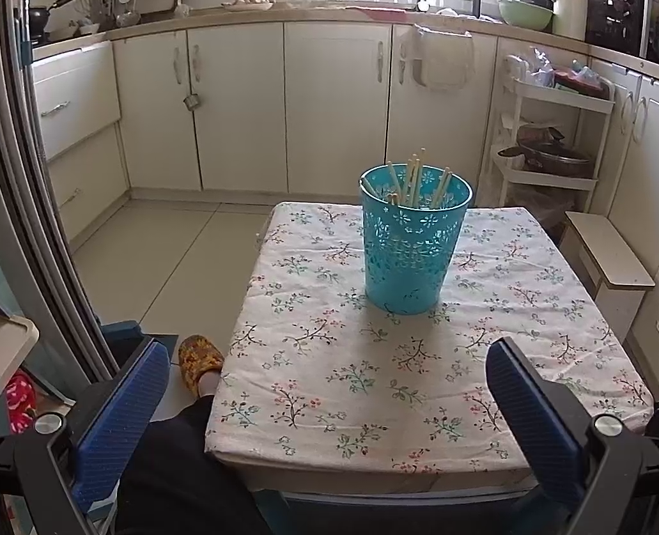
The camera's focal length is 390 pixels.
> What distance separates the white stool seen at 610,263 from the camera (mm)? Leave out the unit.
857
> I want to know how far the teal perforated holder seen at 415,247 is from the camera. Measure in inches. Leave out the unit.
16.9
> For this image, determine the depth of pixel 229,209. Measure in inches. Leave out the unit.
62.1
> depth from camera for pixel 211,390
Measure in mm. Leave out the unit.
761
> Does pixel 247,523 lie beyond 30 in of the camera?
nope
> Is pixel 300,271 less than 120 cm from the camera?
yep
